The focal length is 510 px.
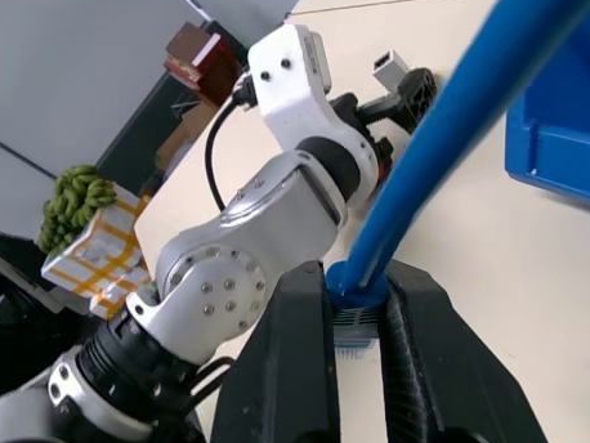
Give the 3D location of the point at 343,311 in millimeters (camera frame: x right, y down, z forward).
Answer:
(8, 15, 85)

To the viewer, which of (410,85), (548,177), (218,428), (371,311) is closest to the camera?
(218,428)

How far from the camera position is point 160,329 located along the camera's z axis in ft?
0.800

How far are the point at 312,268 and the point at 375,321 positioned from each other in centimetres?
1.4

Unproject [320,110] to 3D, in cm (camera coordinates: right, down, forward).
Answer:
(1.4, -6.2, 28.3)

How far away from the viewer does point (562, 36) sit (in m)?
0.045

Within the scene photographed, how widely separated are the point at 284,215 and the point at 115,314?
103 millimetres

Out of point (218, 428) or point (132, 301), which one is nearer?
point (218, 428)

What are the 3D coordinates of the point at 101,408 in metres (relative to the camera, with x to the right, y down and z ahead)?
(-0.097, 0.094, 0.252)

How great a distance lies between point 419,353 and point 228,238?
0.183 metres

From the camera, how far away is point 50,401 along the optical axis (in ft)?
0.870

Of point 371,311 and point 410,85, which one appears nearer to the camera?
point 371,311

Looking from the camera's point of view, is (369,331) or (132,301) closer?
(369,331)

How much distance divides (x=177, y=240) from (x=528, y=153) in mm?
163

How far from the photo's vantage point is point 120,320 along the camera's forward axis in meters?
0.259

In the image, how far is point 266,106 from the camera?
0.296 m

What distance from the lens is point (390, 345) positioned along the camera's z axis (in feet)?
0.255

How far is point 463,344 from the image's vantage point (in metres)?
0.069

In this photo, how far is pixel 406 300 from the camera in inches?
3.04

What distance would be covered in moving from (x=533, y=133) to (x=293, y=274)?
16.0 cm

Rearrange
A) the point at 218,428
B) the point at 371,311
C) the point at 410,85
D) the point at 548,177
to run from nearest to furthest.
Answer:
the point at 218,428 → the point at 371,311 → the point at 548,177 → the point at 410,85

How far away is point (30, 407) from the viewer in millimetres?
258
